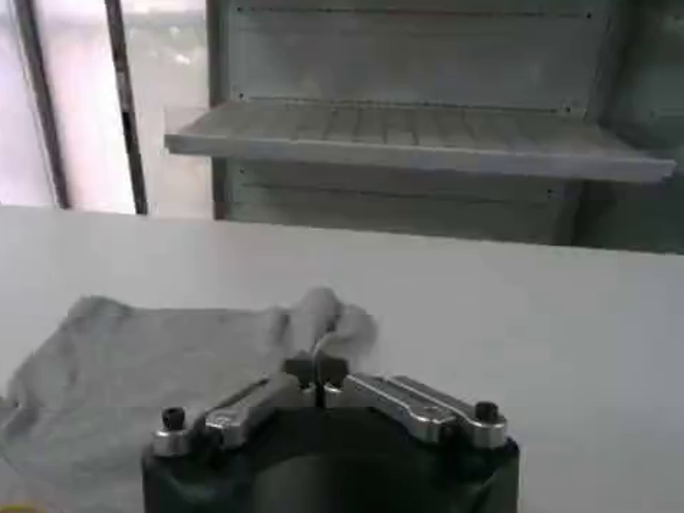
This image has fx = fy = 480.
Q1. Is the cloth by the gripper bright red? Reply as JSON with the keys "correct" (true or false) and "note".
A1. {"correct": false, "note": "The cloth by the gripper is grey, not bright red."}

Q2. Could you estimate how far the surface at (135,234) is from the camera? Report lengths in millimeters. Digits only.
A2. 342

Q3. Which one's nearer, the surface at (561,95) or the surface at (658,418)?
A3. surface at (658,418)

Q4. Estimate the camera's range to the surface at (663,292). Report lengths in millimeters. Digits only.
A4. 309

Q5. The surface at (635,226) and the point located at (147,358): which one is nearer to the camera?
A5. point located at (147,358)

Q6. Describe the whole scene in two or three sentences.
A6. A black and metal gripper reaches in from the bottom of the view over a white tabletop, with its fingertips at the edge of a grey piece of fabric. Behind the table is an empty shelf on a panelled back, and bright light comes through at the upper left. A bit of something yellow shows at the lower left corner.

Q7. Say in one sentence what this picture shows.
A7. A two-fingered gripper is at a crumpled grey cloth on a white table, with a shelf behind it.

